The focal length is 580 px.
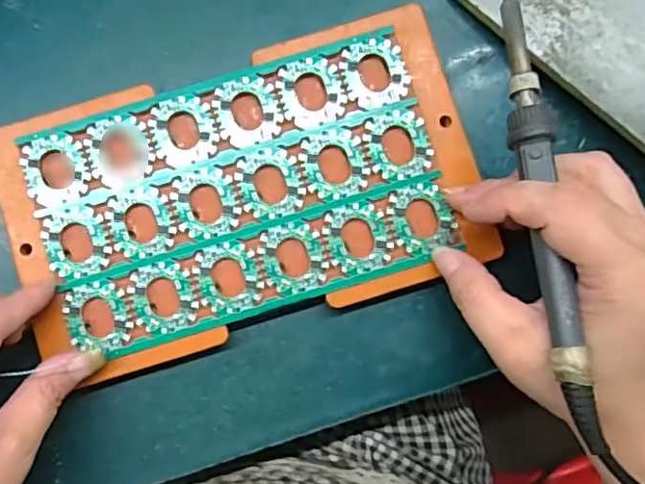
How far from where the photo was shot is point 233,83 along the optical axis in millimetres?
290

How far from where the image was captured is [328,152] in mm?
296

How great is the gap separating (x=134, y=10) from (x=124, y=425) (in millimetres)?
225

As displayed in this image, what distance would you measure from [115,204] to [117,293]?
0.147 feet

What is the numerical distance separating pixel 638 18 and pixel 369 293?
198mm

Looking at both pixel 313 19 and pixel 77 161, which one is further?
pixel 313 19

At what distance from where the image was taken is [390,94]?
11.90 inches

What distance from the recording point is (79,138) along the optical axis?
279 millimetres

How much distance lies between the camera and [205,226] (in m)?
0.28

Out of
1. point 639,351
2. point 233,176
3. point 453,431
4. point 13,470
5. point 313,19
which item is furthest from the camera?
point 453,431

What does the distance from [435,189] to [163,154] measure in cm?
13.8

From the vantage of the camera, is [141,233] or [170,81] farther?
[170,81]

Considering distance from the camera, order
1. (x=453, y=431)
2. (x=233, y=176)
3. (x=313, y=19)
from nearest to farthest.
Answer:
(x=233, y=176) < (x=313, y=19) < (x=453, y=431)

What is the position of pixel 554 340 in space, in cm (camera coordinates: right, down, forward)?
(9.4, 4.1, 25.4)

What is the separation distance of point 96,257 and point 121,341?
4.4 centimetres

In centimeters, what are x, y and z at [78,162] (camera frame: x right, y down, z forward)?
(-12.3, -4.1, 27.7)

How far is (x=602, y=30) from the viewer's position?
0.32 meters

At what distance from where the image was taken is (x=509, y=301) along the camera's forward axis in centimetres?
26.9

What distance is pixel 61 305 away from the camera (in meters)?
0.27

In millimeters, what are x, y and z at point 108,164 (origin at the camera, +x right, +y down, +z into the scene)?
(-108, -40, 279)

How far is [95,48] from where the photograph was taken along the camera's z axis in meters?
0.30

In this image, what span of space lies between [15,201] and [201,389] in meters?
0.14
